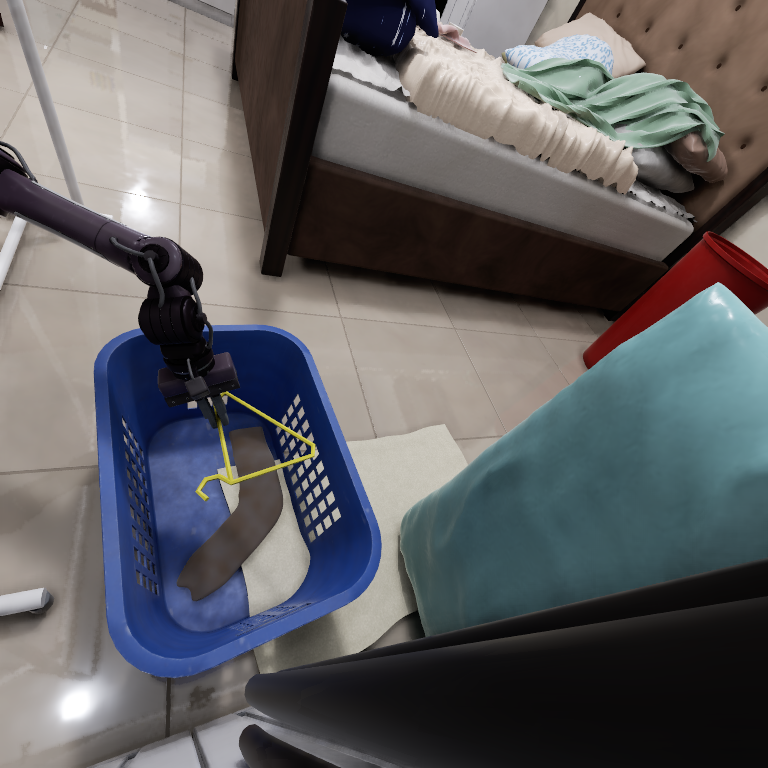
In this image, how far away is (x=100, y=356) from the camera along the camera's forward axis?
25.54 inches

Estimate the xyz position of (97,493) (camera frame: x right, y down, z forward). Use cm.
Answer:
(-57.7, 22.1, 75.9)

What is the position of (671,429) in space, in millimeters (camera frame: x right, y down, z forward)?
(286, 45, 374)

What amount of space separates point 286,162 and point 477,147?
0.630 meters

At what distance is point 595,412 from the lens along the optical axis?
1.484 ft

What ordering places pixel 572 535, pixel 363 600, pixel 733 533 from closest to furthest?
pixel 733 533
pixel 572 535
pixel 363 600

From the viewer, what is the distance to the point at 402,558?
91.8 cm

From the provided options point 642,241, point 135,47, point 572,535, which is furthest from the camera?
point 135,47

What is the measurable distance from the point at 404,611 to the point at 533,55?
2613 millimetres

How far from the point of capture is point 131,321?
1.022m

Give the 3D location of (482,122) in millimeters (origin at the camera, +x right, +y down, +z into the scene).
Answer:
(314, -834, 1201)

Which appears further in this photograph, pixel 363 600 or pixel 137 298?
pixel 137 298

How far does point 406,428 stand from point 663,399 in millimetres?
830

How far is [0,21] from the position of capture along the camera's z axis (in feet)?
5.267

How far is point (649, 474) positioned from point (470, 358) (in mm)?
1164

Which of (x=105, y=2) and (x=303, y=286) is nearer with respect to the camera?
(x=303, y=286)

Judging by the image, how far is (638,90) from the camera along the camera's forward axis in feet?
5.783

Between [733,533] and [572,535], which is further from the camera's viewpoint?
[572,535]

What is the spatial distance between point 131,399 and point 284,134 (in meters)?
0.807

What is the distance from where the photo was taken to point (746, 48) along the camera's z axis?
175.4 cm

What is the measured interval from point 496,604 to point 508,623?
56.7cm

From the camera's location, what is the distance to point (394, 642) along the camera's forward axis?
80.8cm

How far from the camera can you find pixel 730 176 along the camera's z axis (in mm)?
1798
